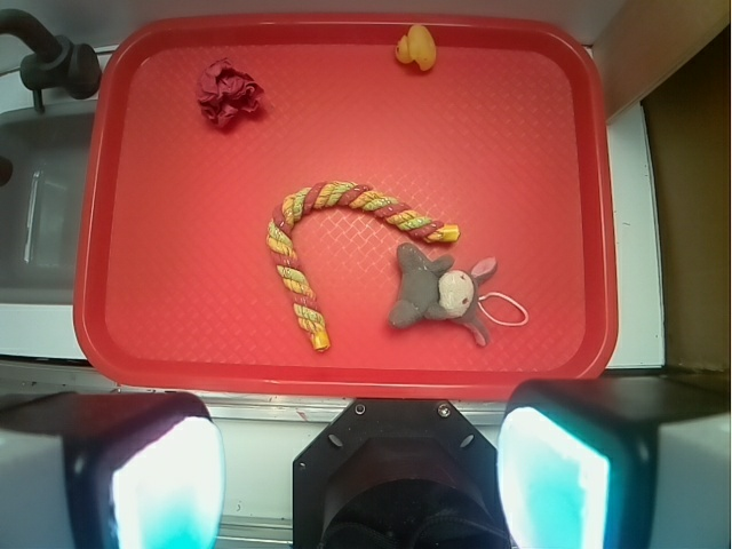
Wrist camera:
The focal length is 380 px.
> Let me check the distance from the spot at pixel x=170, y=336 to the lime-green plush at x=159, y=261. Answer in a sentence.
I'd need a view that shows the lime-green plush, and this one doesn't.
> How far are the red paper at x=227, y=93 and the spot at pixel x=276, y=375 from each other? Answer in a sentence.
I'd say 21.7 cm.
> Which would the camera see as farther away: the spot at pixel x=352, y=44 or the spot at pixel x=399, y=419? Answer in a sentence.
The spot at pixel x=352, y=44 is the more distant one.
